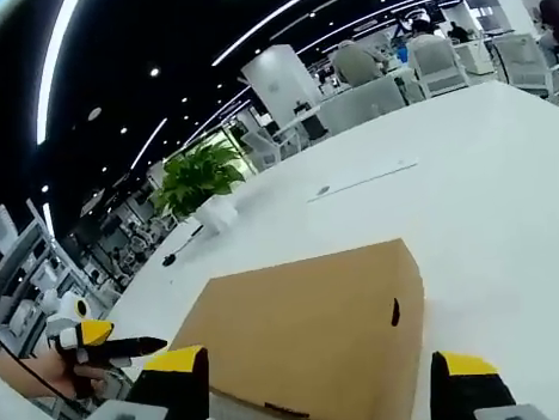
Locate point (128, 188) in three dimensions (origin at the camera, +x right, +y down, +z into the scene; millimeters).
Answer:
(-4119, -698, 5957)

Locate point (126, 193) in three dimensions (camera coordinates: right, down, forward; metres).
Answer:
(-4.171, -0.572, 5.915)

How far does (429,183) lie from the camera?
39.5cm

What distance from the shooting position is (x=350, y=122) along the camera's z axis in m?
1.331

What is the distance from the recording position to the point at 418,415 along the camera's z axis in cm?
12.9

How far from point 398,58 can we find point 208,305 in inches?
204.83

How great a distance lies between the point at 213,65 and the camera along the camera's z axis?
13.256ft

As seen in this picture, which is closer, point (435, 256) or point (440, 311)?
point (440, 311)

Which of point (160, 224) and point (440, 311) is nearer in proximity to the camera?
point (440, 311)

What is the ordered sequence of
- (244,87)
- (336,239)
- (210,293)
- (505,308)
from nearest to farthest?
(505,308)
(210,293)
(336,239)
(244,87)

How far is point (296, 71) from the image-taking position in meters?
5.111

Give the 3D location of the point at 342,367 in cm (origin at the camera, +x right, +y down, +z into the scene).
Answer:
(3.7, 9.7, 13.0)

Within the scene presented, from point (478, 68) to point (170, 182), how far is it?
555.7cm

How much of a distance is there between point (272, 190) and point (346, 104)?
0.724 m

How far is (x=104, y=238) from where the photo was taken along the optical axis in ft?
17.195

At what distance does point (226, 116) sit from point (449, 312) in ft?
22.417

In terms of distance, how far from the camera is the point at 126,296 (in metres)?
1.272

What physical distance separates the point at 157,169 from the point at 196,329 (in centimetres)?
689.2

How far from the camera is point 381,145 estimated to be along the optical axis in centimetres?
69.3

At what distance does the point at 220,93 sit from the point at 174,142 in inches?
71.10

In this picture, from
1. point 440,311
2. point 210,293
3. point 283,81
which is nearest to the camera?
point 440,311

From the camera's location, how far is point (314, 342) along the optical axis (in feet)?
0.528
